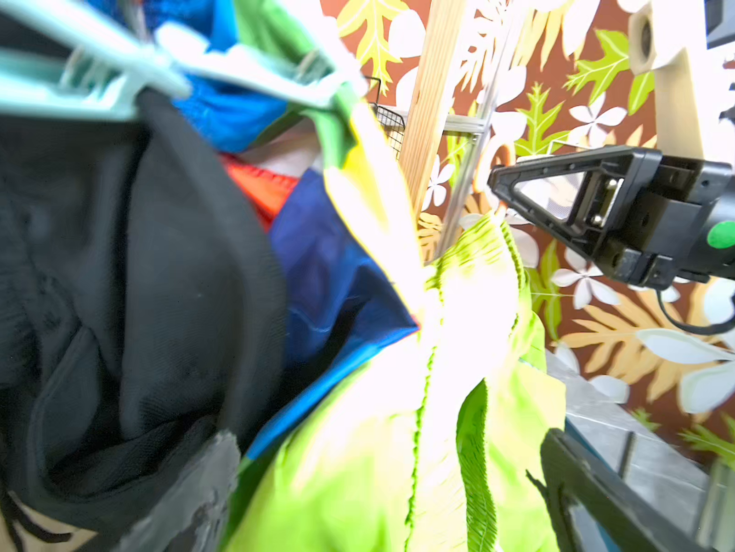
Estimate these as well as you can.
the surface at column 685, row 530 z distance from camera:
446 mm
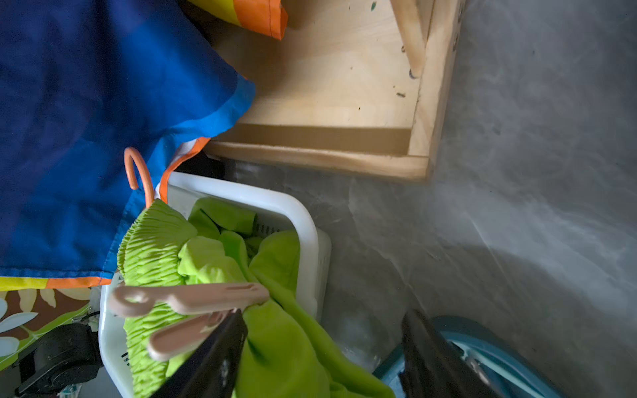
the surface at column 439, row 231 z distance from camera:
201 mm
